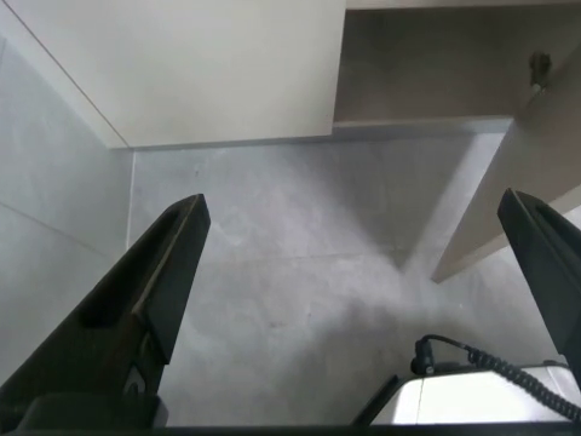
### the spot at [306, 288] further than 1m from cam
no

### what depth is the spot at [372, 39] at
Roughly 0.791m from the viewpoint.

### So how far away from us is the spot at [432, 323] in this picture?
Around 0.753m.

